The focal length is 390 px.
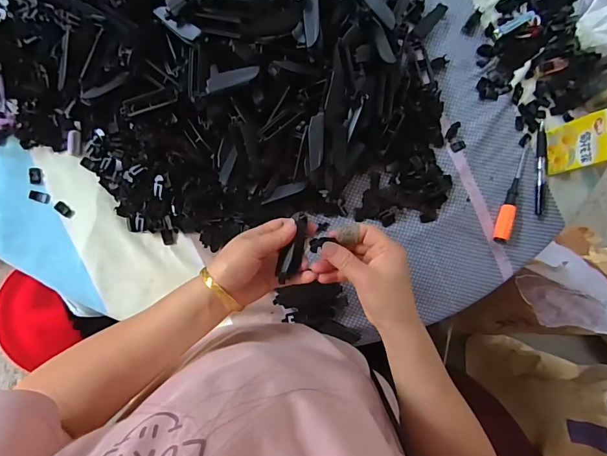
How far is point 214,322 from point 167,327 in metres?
0.044

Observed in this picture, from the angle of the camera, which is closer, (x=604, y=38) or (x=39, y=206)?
(x=39, y=206)

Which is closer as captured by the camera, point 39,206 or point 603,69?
point 39,206

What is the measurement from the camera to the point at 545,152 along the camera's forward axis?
59.7cm

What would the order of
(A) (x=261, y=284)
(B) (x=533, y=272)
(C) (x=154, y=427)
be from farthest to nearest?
(B) (x=533, y=272)
(A) (x=261, y=284)
(C) (x=154, y=427)

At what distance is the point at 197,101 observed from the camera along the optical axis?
0.471 metres

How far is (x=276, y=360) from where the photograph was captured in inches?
13.98

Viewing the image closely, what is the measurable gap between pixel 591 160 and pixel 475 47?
0.230 m

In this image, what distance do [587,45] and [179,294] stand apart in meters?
0.671

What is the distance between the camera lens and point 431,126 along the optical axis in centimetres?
57.0

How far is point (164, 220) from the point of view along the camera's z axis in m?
0.519

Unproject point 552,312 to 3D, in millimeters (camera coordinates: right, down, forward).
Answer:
(625, 213, 968)

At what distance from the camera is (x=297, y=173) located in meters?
0.515

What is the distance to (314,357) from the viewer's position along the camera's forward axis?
0.386m

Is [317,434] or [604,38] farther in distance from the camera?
[604,38]

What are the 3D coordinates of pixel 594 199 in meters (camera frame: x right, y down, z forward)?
(1.113, -0.107, 1.499)

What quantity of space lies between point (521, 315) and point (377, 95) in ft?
2.096

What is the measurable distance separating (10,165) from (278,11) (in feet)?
1.282

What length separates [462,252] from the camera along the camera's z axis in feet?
1.895

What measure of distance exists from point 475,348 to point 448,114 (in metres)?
1.085

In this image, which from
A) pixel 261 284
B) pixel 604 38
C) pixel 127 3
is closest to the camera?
pixel 261 284

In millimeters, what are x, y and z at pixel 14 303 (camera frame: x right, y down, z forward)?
(-716, 189, 970)

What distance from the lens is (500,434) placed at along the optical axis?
99.0 cm
